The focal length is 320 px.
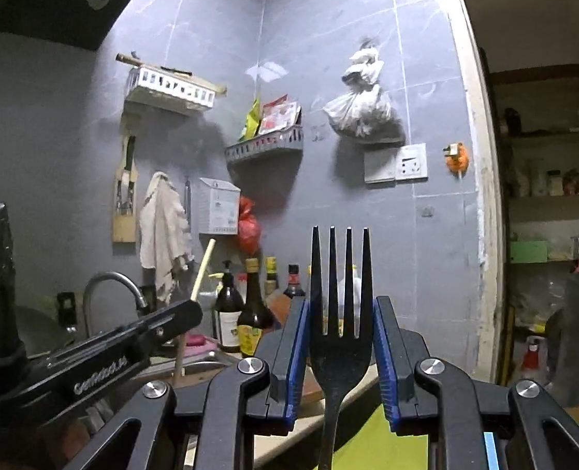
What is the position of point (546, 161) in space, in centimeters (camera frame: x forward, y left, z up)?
(140.4, -151.6, 43.3)

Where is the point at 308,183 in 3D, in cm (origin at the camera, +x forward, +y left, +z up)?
(94.0, -5.7, 15.3)

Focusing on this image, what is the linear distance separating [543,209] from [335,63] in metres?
1.525

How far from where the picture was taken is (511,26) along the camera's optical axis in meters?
1.211

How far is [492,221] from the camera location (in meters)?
0.615

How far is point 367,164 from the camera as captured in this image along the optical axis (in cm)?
79.9

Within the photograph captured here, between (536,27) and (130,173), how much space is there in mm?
2152

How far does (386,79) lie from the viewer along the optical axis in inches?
30.24

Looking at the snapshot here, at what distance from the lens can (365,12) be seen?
0.803m

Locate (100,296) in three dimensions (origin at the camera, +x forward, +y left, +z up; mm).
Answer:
(721, 501, -162)

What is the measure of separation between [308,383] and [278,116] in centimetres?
74.3

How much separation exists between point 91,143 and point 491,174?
0.991 metres

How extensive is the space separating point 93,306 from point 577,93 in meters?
2.535

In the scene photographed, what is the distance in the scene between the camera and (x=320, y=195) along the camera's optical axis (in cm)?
91.0

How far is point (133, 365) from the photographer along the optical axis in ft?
0.422

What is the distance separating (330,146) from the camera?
88.9 cm

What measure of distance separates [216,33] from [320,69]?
0.423 metres

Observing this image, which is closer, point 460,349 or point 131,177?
point 460,349

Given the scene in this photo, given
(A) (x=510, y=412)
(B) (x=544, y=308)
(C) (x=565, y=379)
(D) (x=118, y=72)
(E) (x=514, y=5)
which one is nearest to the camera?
(A) (x=510, y=412)

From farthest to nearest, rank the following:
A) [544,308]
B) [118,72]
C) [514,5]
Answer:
[544,308], [514,5], [118,72]

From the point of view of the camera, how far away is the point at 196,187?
941 mm

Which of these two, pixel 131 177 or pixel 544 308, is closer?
pixel 131 177

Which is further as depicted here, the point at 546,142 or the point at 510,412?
the point at 546,142
